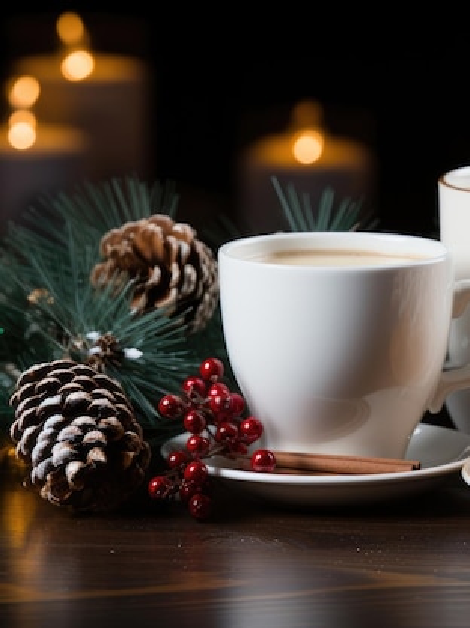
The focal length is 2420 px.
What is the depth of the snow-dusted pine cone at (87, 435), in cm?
91.6
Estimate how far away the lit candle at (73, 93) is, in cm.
273.2
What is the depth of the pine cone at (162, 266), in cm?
105.9
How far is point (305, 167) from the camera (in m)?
2.750
